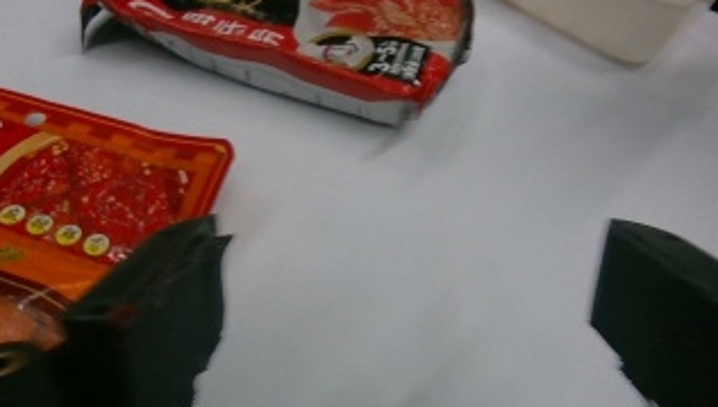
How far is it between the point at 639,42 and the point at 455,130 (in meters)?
0.174

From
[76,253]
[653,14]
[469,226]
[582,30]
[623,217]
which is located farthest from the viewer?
[582,30]

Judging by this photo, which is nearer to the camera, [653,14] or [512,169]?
[512,169]

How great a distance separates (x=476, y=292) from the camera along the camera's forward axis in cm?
20.1

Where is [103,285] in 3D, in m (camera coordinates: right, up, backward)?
(-0.037, -0.012, -0.072)

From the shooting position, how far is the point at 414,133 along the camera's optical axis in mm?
267

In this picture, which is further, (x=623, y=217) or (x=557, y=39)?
(x=557, y=39)

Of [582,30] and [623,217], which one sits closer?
[623,217]

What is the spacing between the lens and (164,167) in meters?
0.197

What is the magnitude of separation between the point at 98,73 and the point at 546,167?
0.789ft

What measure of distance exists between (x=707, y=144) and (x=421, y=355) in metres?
0.253

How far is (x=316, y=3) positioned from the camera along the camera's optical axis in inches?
11.37

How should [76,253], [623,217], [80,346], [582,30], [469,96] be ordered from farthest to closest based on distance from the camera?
1. [582,30]
2. [469,96]
3. [623,217]
4. [76,253]
5. [80,346]

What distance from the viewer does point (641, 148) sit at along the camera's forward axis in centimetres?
29.2

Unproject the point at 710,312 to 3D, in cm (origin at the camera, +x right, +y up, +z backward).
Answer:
(4.9, -1.5, -6.7)

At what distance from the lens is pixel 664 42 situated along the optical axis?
0.346 metres

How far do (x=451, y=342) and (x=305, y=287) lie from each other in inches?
2.32

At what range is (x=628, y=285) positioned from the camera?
0.085 metres

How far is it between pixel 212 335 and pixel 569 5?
367 mm

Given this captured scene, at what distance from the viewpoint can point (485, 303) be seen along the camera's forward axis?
197 mm

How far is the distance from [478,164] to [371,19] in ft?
0.318

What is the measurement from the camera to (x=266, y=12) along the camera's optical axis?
290 mm

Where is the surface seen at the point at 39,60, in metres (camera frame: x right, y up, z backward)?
(-0.166, 0.074, -0.260)
